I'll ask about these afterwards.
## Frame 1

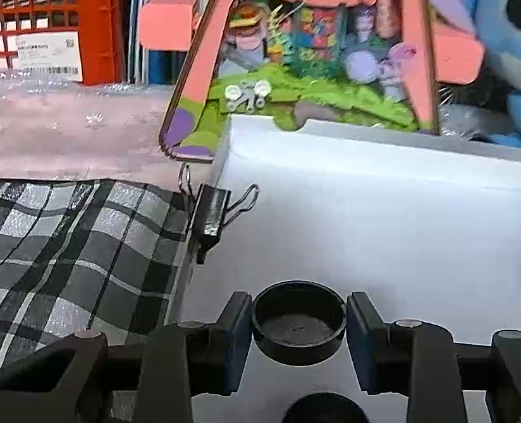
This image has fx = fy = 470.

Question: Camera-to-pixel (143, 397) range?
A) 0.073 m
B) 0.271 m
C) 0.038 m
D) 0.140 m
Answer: A

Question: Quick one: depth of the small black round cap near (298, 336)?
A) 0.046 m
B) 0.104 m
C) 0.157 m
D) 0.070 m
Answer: C

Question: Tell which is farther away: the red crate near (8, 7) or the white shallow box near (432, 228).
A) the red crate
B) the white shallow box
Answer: A

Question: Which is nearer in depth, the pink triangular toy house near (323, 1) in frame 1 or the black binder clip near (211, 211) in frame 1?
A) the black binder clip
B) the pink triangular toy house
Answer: A

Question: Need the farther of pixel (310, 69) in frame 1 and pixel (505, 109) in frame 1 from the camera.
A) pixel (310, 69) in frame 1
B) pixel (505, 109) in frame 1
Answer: B

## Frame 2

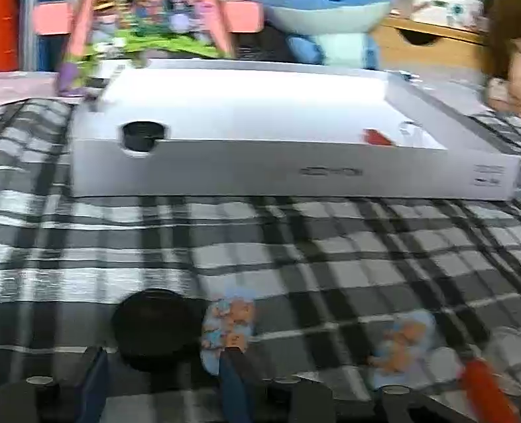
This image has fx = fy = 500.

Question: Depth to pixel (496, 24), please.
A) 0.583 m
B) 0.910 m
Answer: A

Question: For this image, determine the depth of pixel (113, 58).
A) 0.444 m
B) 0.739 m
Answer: A

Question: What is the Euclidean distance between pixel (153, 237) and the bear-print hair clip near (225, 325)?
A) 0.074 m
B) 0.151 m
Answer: A

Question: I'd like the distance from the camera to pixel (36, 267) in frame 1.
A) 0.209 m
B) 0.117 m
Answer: A

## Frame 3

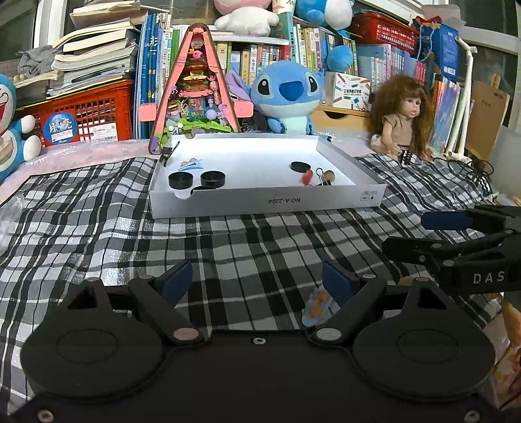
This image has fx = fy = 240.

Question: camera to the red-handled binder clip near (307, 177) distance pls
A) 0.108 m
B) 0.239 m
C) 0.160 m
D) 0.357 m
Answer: D

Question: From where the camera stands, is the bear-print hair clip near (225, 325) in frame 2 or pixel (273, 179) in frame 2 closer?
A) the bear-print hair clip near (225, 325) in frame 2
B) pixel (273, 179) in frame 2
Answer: A

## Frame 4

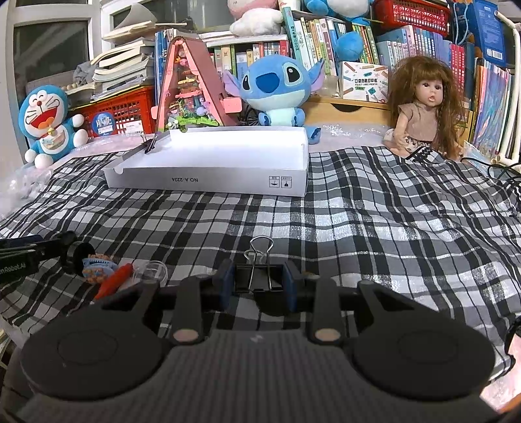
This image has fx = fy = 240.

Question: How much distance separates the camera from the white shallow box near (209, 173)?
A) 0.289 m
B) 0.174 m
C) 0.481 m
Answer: A

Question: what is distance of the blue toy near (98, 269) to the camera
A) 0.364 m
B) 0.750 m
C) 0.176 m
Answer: C

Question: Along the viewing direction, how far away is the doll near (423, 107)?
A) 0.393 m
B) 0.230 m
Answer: A

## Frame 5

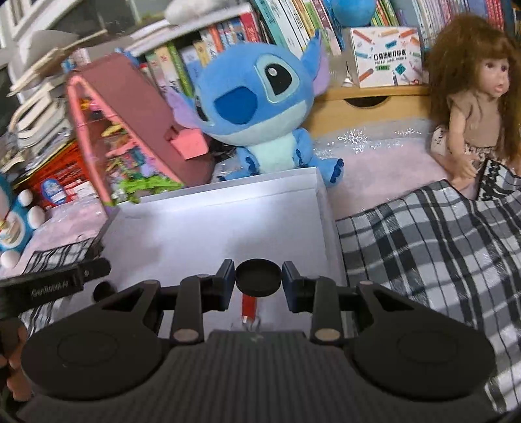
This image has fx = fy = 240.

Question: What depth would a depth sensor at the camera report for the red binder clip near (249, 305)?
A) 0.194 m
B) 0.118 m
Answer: A

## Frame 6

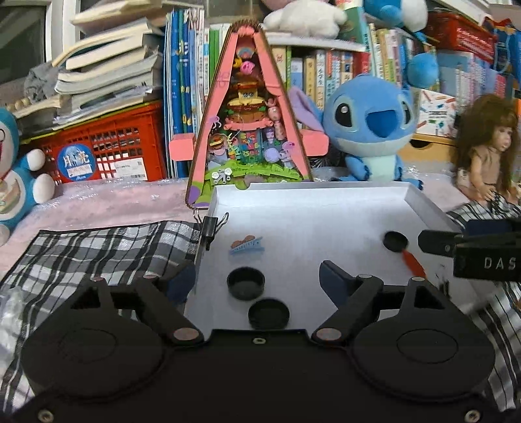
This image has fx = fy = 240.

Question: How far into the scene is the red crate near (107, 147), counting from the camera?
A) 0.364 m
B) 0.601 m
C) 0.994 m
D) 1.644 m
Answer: A

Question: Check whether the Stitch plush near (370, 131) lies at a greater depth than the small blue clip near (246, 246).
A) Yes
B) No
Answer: A

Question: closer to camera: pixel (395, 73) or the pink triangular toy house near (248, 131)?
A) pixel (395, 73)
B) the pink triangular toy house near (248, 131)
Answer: B

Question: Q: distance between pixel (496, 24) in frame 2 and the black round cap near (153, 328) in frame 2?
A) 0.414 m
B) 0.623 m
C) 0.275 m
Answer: B

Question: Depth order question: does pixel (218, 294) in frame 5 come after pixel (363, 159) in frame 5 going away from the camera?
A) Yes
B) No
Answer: B

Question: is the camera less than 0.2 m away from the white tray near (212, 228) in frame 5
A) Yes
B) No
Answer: B

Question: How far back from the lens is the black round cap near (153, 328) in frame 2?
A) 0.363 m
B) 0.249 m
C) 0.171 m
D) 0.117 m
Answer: C

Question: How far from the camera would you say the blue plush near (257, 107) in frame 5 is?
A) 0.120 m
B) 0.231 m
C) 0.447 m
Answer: B

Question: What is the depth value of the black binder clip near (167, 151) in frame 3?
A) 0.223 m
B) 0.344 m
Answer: B

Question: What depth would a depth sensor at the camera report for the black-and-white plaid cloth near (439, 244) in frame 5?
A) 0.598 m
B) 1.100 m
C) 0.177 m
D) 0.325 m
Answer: C

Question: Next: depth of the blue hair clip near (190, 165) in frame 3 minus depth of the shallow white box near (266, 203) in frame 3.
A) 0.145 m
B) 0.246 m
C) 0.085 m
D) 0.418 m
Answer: C

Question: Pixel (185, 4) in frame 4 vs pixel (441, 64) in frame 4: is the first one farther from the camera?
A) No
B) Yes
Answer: B

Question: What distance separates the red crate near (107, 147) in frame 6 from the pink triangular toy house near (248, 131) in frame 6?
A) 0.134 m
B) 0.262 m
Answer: B

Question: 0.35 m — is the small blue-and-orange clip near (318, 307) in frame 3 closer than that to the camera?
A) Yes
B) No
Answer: A

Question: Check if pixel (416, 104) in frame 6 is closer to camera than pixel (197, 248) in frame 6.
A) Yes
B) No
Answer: B

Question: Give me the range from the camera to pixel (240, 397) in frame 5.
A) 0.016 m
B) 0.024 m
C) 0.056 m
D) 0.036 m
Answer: D

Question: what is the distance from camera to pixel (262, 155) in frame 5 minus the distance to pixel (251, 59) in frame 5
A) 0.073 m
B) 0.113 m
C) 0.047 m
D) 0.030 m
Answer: A

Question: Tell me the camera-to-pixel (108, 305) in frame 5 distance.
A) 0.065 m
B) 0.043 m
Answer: A

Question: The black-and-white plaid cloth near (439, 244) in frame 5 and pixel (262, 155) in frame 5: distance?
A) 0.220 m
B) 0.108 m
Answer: A

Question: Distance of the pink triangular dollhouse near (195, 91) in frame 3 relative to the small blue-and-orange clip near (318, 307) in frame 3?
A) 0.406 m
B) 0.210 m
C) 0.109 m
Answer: A

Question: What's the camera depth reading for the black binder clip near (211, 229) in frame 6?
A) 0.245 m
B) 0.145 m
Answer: A

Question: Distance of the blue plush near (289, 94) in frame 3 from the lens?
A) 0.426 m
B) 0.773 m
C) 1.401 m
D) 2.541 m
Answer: A

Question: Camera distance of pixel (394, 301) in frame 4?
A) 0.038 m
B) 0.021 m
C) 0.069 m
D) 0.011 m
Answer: C

